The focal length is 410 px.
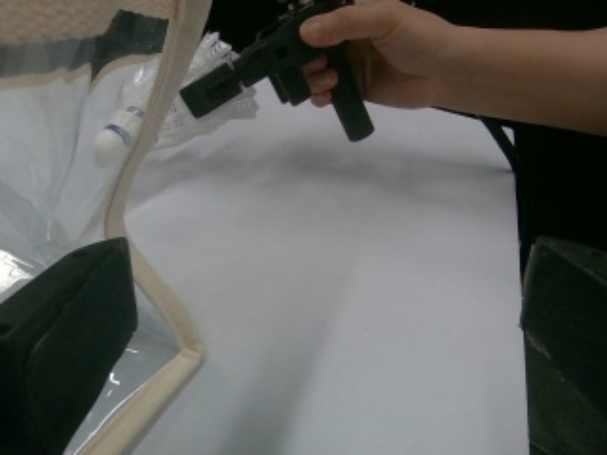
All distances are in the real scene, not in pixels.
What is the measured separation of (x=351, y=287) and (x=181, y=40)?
162 mm

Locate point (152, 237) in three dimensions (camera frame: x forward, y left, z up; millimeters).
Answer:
(248, 92, -6)

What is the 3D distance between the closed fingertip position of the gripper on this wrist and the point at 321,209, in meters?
0.195

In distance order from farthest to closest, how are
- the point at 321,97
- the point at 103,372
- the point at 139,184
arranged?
1. the point at 321,97
2. the point at 139,184
3. the point at 103,372

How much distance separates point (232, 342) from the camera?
19.2 centimetres

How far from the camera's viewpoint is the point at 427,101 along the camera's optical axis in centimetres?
33.6

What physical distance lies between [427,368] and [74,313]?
0.566 ft

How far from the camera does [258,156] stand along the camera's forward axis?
36.5 centimetres

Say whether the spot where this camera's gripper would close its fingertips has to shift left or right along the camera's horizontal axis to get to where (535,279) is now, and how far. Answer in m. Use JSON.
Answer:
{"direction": "right", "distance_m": 0.044}

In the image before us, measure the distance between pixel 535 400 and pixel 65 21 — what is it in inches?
8.73

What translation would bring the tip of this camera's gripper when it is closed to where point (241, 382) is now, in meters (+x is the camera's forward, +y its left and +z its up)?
(0.061, 0.031, -0.059)

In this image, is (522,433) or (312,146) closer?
(522,433)

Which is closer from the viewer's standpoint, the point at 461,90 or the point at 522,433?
the point at 522,433

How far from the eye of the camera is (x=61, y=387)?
0.203 feet

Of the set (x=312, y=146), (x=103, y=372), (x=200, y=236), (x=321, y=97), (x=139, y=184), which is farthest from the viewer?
(x=312, y=146)

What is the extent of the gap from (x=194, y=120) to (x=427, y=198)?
0.199m

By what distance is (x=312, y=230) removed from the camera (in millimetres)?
283

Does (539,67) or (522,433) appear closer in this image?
(522,433)

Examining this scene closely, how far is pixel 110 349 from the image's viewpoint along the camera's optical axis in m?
0.078

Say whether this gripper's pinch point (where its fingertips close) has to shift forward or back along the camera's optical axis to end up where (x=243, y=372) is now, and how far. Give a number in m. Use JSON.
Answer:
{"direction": "forward", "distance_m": 0.066}

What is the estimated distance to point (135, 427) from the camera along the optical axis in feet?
0.480

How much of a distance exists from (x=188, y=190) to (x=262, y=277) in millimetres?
105

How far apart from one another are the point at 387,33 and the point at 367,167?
4.80 inches

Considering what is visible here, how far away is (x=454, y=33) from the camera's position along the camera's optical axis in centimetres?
30.8

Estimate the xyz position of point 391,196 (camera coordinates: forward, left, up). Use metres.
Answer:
(0.343, -0.072, 0.026)

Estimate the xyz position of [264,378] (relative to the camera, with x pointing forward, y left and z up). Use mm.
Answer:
(179, 17, -66)

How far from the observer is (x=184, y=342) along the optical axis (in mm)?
177
